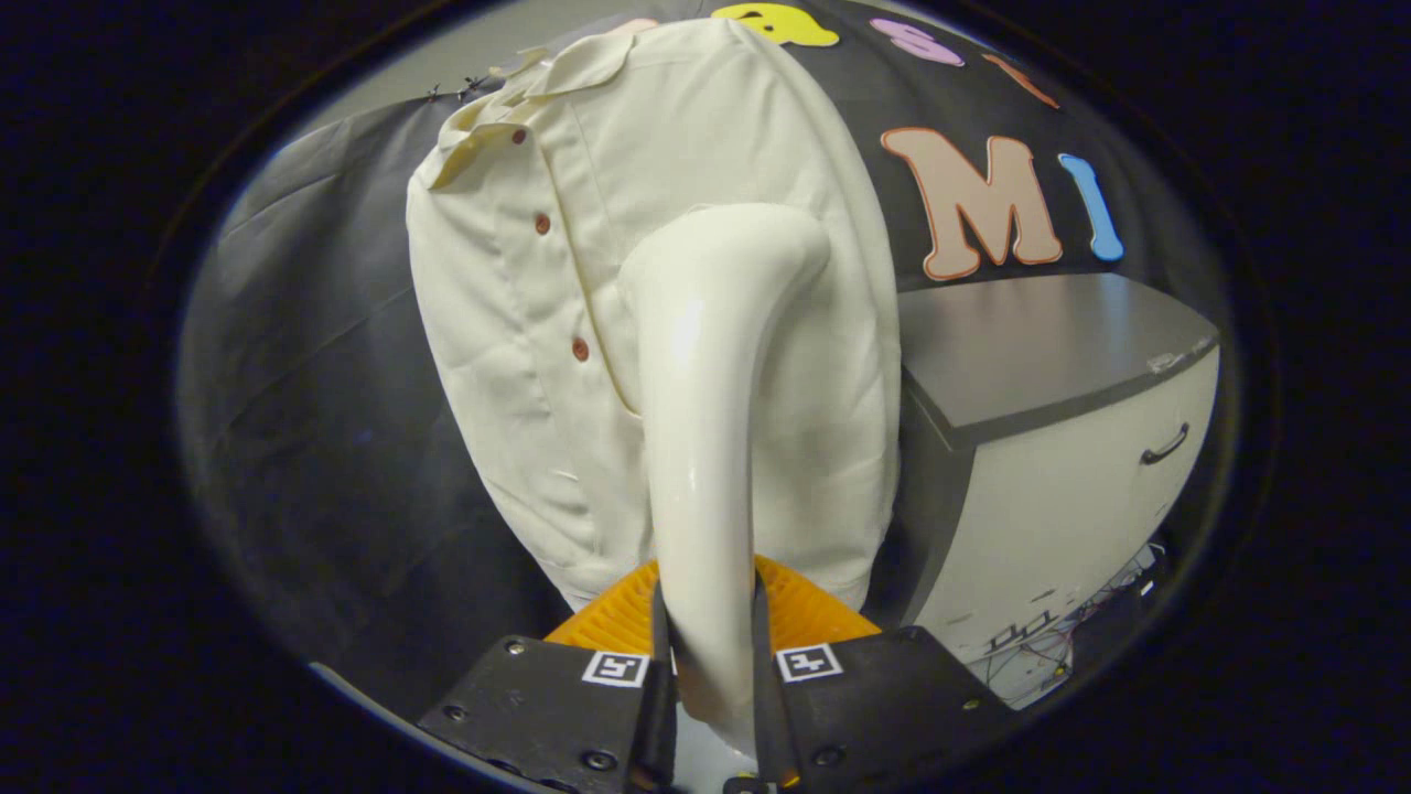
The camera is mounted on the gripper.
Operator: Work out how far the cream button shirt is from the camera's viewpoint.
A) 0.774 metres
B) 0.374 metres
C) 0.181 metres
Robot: C)
